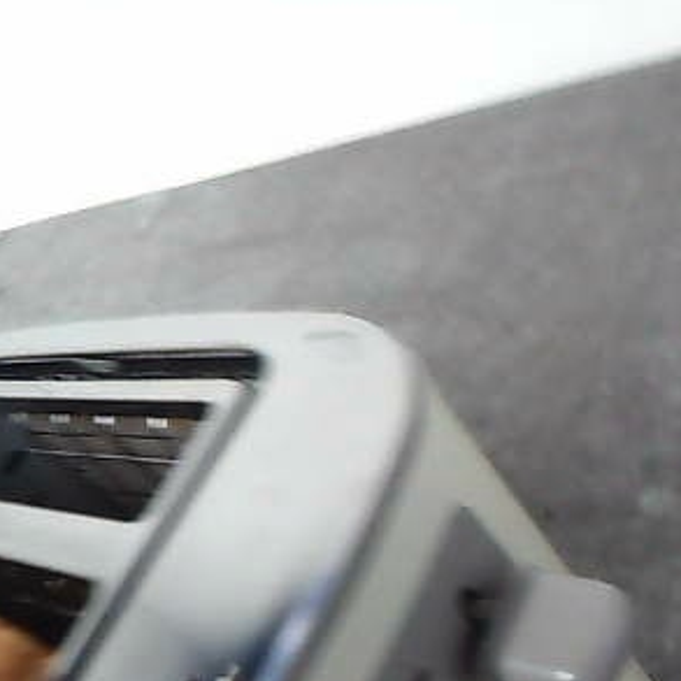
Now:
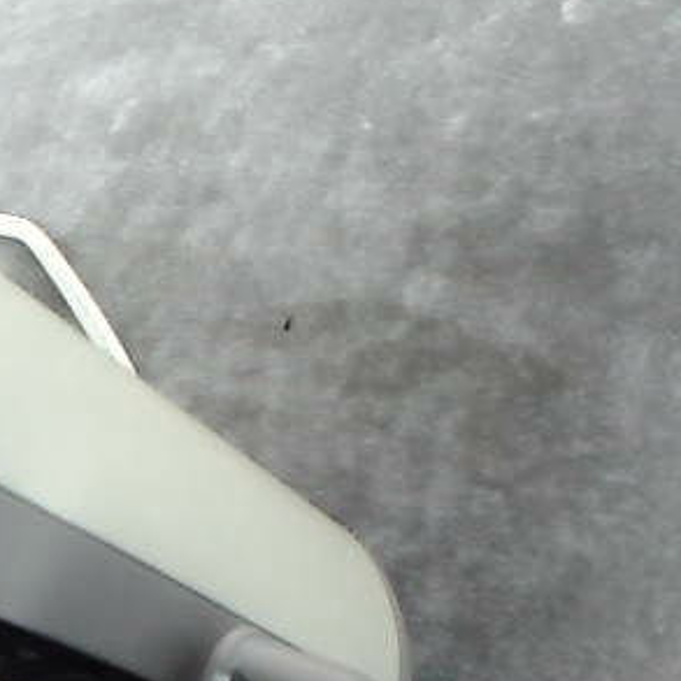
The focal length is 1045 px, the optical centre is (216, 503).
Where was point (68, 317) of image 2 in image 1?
hidden
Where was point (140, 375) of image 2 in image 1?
hidden
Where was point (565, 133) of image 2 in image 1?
out of view
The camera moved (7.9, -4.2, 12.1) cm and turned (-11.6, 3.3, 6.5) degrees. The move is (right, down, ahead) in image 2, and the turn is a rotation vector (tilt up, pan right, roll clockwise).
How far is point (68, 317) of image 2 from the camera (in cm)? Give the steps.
Match in image 1: hidden, so can't triangulate
Depth ≈ 33.5 cm
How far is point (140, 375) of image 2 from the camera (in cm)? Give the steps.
Match in image 1: hidden, so can't triangulate
Depth ≈ 30.3 cm
